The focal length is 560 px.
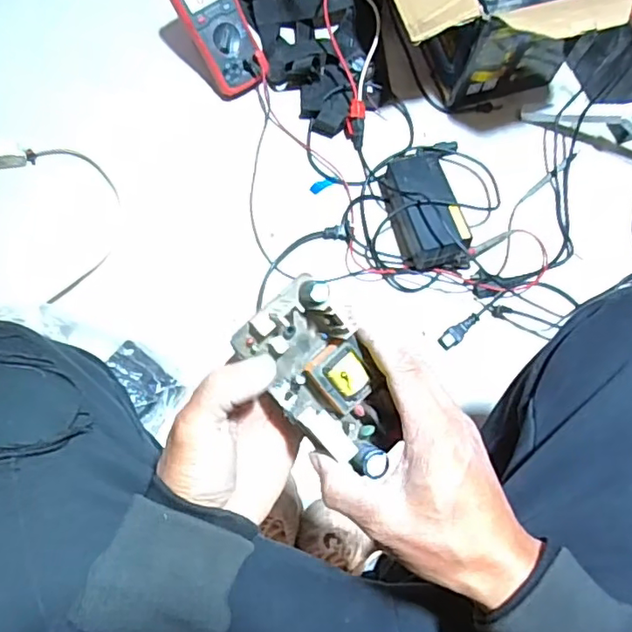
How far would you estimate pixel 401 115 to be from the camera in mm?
915

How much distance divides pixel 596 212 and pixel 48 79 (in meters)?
0.931

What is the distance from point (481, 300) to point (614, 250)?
23.4cm

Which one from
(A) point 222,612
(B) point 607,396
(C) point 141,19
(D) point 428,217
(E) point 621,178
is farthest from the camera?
(C) point 141,19

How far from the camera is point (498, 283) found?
83.3 centimetres

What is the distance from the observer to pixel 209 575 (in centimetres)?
32.0

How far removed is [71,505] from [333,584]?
17.8 cm

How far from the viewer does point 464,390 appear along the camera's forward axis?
81.4 cm

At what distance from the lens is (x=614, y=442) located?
401 millimetres

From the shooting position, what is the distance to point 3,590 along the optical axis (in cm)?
33.0

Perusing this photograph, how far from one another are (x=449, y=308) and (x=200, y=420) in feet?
1.970

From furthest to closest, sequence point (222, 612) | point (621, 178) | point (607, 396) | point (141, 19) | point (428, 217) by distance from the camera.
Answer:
point (141, 19) > point (621, 178) > point (428, 217) > point (607, 396) > point (222, 612)

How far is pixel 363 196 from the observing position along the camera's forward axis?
893 millimetres

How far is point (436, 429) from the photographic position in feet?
1.025

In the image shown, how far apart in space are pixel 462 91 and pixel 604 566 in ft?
2.370

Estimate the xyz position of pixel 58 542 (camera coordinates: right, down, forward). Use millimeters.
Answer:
(-157, 138, 345)

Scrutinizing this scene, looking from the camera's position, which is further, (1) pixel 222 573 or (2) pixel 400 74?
(2) pixel 400 74

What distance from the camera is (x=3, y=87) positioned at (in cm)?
92.7

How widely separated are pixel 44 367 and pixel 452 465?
27.8 centimetres

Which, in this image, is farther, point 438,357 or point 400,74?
point 400,74

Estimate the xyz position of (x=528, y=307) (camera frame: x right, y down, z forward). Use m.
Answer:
(0.309, -0.012, 0.820)

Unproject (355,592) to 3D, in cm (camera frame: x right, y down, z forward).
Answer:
(2.6, 18.3, 37.3)
